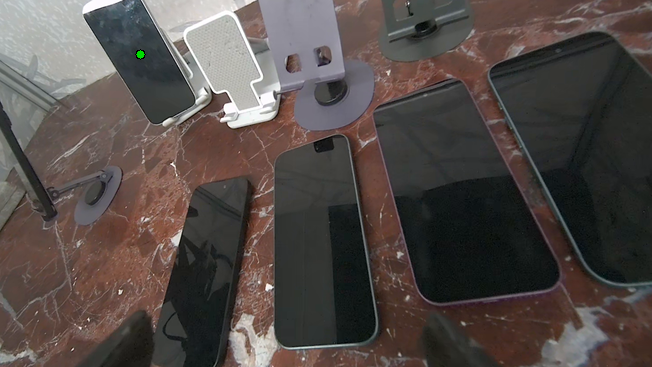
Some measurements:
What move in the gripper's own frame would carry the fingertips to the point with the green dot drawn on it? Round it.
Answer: 17 centimeters left, then 2 centimeters up, then 31 centimeters forward
